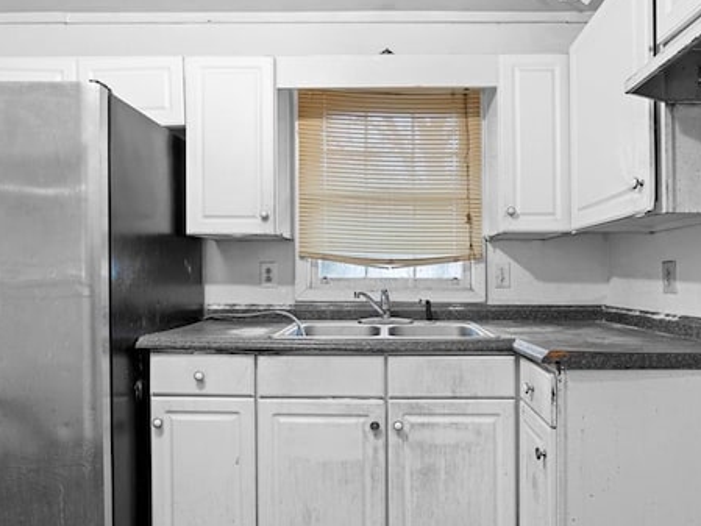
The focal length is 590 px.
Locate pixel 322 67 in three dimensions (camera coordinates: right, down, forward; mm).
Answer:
(-115, -813, 2493)

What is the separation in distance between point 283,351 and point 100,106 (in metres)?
0.96

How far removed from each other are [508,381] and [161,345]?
3.86 ft

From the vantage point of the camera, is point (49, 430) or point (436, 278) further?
point (436, 278)

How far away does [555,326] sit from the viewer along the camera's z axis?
239cm

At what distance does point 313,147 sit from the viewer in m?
2.76

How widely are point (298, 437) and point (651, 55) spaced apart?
5.08 ft

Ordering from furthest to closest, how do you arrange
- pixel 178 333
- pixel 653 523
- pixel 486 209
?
pixel 486 209
pixel 178 333
pixel 653 523

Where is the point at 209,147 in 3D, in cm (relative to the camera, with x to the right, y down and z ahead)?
(-57, -47, 242)

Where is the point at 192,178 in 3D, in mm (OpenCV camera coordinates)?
(-636, -338, 2412)

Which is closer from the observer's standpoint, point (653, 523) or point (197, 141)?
point (653, 523)

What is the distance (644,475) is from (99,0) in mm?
2907

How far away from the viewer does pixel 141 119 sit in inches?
83.3

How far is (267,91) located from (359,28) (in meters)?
0.70

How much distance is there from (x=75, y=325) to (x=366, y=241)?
1.35 m

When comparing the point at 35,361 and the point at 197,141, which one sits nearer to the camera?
the point at 35,361

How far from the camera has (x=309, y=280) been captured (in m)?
2.76

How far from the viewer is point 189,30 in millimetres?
2894

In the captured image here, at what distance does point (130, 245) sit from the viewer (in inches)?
78.5

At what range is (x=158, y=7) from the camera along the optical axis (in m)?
2.83

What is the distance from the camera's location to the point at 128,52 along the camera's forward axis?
2911mm

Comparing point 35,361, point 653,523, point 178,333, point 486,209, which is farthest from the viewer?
point 486,209

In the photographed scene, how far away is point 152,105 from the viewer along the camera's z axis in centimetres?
246
